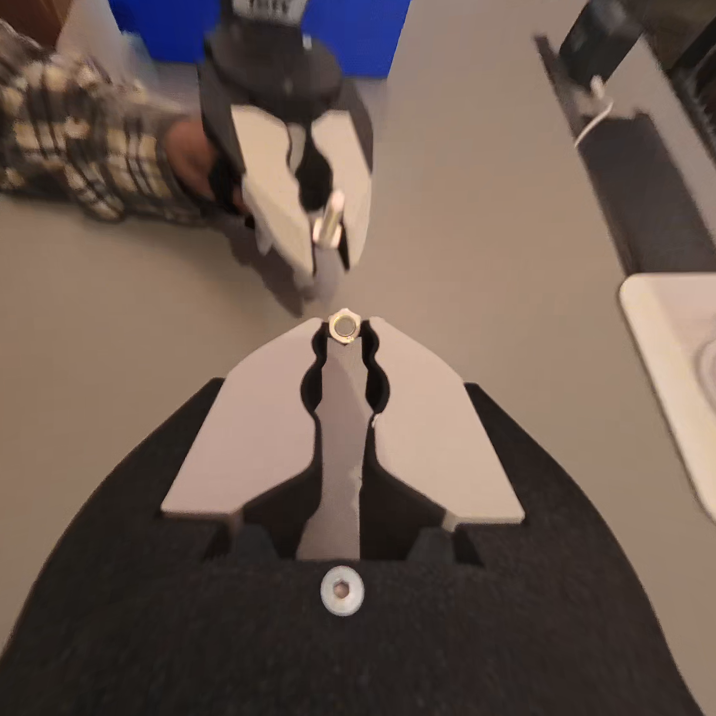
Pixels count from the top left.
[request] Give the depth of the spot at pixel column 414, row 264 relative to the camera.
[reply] Close to 32.6cm.
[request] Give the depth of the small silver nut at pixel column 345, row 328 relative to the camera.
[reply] Close to 14.4cm.
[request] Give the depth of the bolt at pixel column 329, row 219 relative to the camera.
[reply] Close to 15.8cm.
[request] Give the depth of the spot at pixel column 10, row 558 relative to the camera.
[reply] Close to 21.1cm.
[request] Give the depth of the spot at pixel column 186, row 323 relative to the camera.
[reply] Close to 27.6cm.
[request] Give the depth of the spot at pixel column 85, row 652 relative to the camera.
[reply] Close to 4.3cm.
